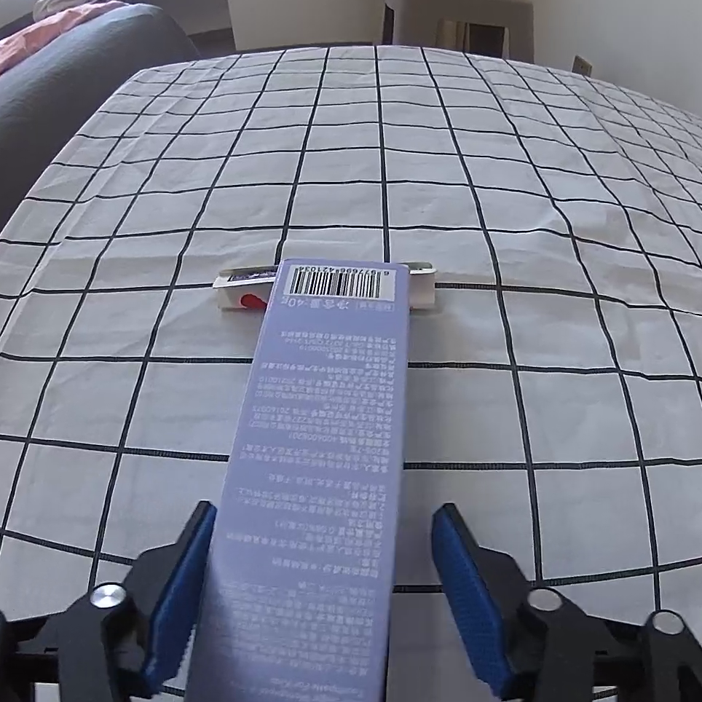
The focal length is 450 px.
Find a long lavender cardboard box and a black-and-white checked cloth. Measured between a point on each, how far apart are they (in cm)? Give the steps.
Long lavender cardboard box: pixel (318, 485), depth ~ 10.2 cm
Black-and-white checked cloth: pixel (580, 217), depth ~ 19.3 cm
Gap in the image plane ~ 17.7 cm
Depth gap = 19.3 - 10.2 = 9.1 cm
Distance = sqrt(gap in the image plane**2 + depth gap**2) = sqrt(17.7**2 + 9.1**2) = 19.9 cm
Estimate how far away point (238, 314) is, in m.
0.173
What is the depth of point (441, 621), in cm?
11.3
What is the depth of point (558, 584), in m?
0.114
